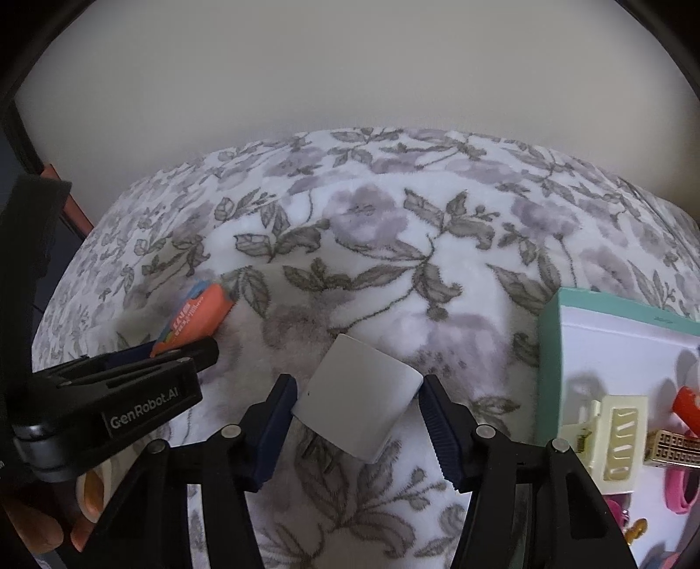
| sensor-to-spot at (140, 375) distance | 3 in |
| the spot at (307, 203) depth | 9 in |
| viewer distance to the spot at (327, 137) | 12 in |
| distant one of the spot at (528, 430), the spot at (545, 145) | the spot at (545, 145) |
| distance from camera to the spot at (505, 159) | 9 in |
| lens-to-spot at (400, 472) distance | 4 in |
